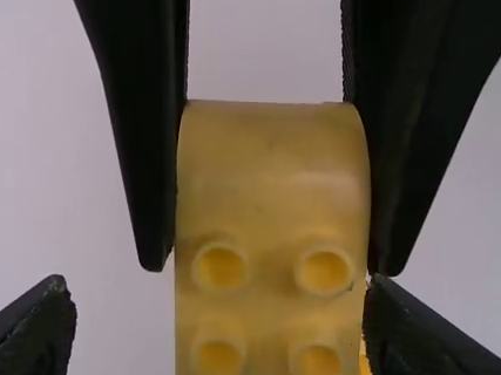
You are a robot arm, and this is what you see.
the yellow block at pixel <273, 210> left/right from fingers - 0.009m to the right
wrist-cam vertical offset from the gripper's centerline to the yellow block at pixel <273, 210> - 0.030m up
